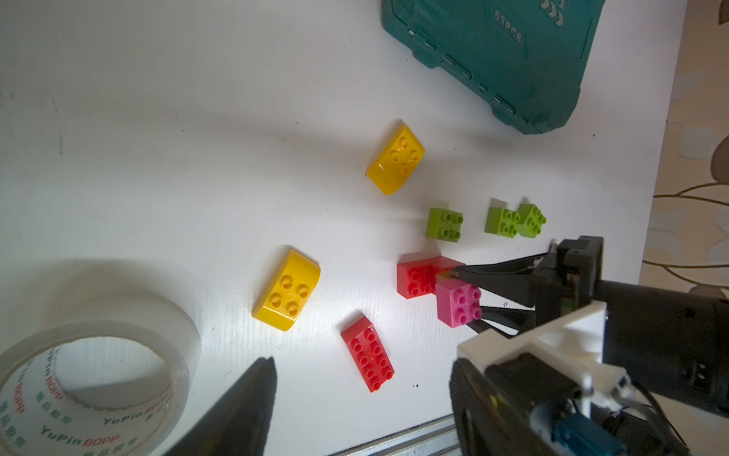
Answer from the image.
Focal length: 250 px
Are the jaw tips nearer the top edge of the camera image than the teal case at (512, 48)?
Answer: no
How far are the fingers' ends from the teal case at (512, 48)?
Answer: 11.5 in
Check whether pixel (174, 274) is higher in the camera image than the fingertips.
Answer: yes
